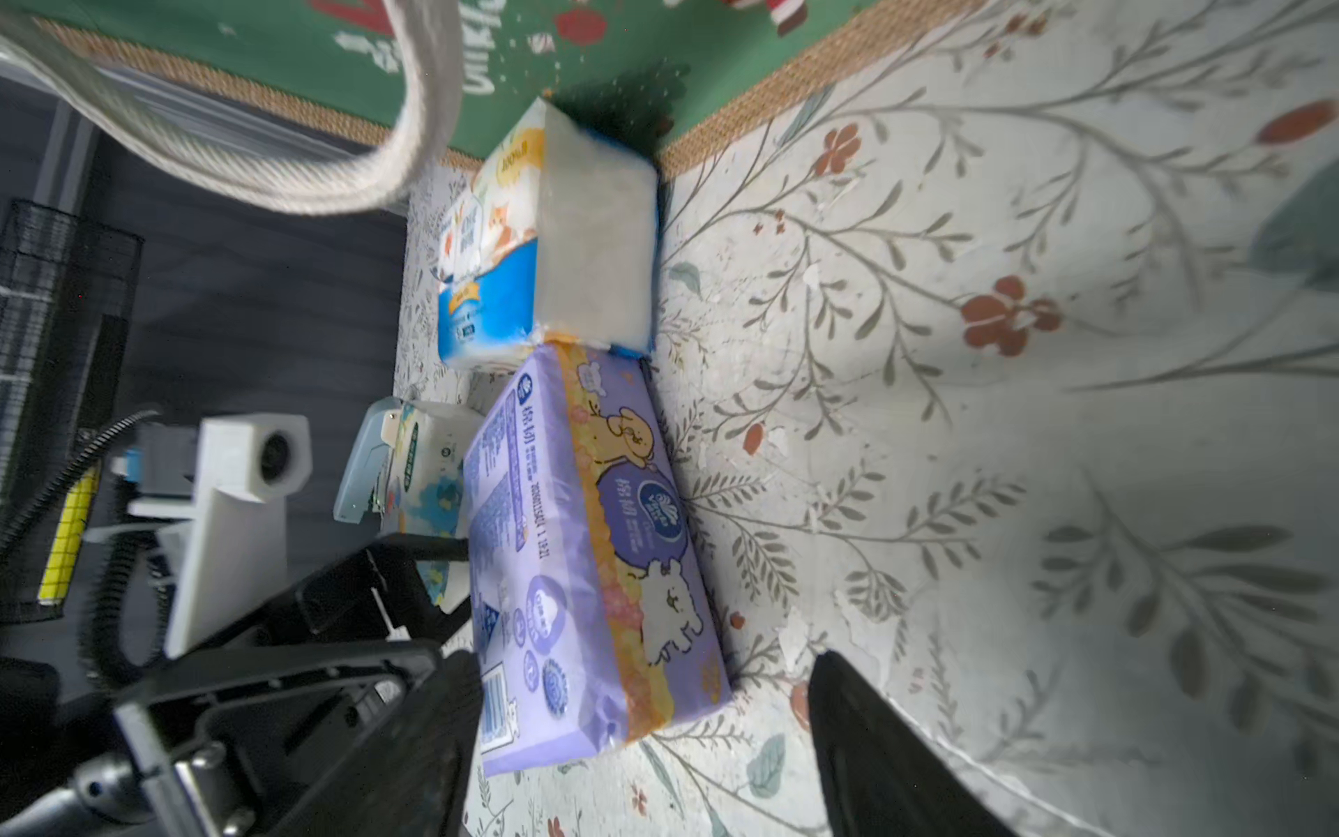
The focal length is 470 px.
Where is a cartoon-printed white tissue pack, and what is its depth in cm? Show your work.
Position in the image: (546, 245)
Edge pixels: (543, 341), (551, 105)
Size in the image = √((551 − 543)² + (341 − 105)²) = 236 px
Physical size ≈ 8.7 cm
Distance = focal length × physical size / size in the image = 470 × 8.7 / 236 = 17.3 cm
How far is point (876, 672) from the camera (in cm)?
12.7
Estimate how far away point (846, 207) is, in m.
0.148
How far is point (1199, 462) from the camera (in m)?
0.087
